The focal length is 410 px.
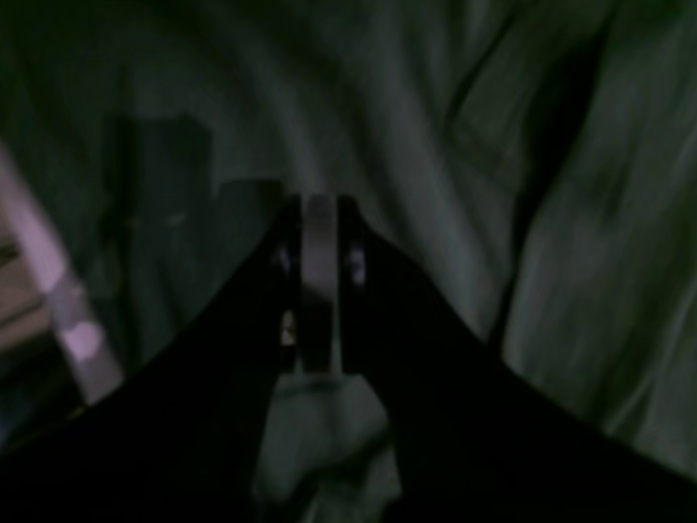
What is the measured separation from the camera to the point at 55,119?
162mm

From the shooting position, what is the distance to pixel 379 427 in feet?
0.643

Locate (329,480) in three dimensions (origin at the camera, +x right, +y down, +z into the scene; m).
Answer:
(-0.010, 0.109, 0.201)

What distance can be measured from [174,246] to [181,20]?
0.302ft

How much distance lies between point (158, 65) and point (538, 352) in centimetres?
21.0

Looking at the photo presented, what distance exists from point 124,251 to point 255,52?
10.2 centimetres

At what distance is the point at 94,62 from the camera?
15.9cm

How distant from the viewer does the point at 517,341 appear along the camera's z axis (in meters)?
0.194

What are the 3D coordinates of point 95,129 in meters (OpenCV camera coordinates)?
(-0.106, -0.055, 0.164)

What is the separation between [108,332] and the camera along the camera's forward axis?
0.181 metres

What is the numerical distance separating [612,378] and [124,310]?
23.1 cm

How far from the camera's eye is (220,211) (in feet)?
0.569

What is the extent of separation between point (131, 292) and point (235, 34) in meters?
0.119

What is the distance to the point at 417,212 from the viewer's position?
0.591ft

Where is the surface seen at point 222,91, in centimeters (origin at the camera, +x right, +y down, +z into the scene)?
(-5.2, -7.0, 16.5)

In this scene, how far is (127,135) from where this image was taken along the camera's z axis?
0.543 ft

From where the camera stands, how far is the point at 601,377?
0.654 feet

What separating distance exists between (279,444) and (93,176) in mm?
148
